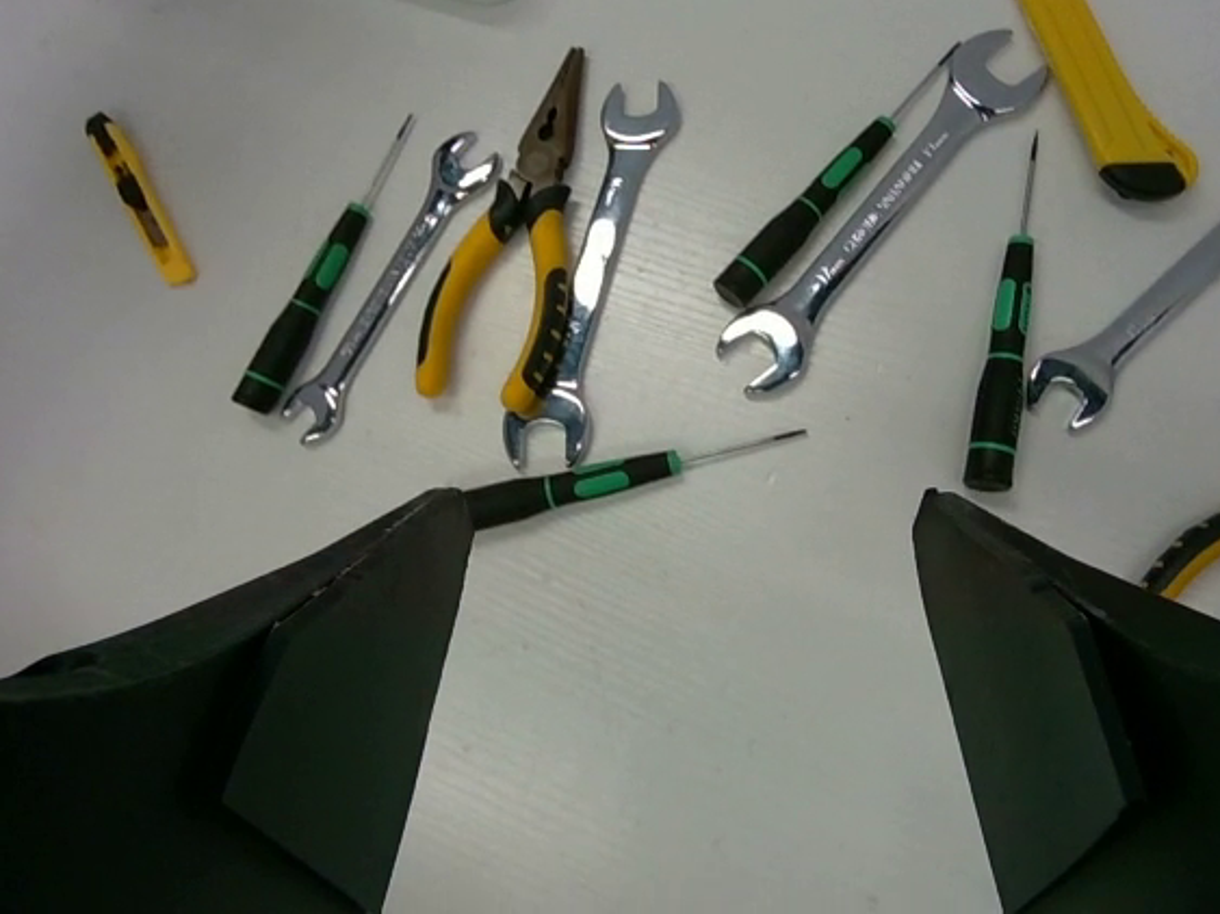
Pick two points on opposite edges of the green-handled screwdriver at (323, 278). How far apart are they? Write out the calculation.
Physical span ≈ 14.3 cm
Edge pixels: (251, 409), (410, 121)
Apparent span = sqrt((410 - 251)^2 + (409 - 121)^2) = 329 px
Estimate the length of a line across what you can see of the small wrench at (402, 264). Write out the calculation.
Physical span ≈ 12.1 cm
Edge pixels: (309, 409), (465, 167)
Apparent span = sqrt((465 - 309)^2 + (409 - 167)^2) = 288 px
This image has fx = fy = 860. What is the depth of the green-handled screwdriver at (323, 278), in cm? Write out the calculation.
Distance = focal length * physical span / apparent span = 860 * 14.3 / 329 = 37.4 cm
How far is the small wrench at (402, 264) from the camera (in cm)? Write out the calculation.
Distance = focal length * physical span / apparent span = 860 * 12.1 / 288 = 36.1 cm
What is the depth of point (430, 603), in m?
0.130
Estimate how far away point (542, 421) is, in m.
0.334
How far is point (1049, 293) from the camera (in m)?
0.320
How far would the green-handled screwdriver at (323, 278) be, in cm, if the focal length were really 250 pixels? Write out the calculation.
Distance = focal length * physical span / apparent span = 250 * 14.3 / 329 = 10.9 cm
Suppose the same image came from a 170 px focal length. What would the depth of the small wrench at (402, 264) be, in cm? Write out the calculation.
Distance = focal length * physical span / apparent span = 170 * 12.1 / 288 = 7.1 cm
